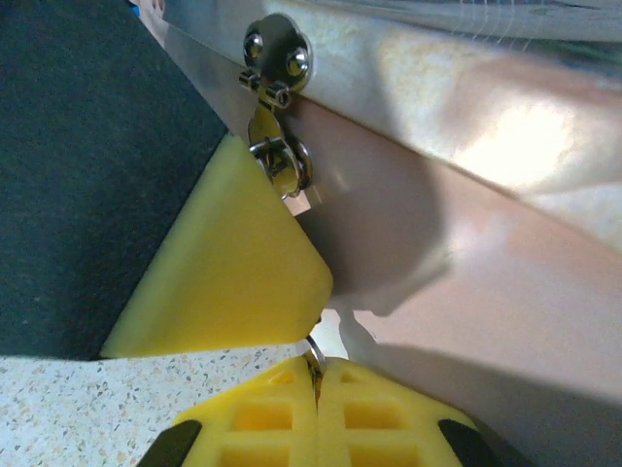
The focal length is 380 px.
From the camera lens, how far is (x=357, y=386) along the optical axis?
76 mm

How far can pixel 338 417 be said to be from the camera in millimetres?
65

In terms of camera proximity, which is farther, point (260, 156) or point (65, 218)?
point (260, 156)

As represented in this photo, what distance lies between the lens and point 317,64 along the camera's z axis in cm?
6.4

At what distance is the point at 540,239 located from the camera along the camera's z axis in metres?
0.051

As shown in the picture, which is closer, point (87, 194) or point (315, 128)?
point (87, 194)

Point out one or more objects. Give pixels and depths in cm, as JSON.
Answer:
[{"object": "padlock", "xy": [280, 160], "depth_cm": 8.4}, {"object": "silvery two-screw hasp", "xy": [274, 54], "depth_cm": 6.9}, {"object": "pink illustrated box", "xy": [486, 253], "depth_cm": 5.8}, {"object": "key", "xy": [313, 352], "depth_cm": 9.2}]

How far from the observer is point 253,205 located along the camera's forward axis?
6.0 cm

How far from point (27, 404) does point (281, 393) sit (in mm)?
191

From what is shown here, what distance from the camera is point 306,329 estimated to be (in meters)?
0.081

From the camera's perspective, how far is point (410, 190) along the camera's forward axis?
0.066 m

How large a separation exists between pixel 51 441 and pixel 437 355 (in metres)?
0.196

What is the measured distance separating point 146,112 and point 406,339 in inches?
2.41

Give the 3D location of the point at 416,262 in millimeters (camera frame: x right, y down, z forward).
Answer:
(19, 4, 69)

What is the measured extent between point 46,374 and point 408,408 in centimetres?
21.1

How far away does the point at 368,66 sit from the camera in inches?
2.44

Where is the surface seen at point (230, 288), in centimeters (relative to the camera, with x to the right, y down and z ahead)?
(-1.3, 0.8, 6.1)

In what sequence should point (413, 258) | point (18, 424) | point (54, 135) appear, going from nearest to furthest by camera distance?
point (54, 135) < point (413, 258) < point (18, 424)
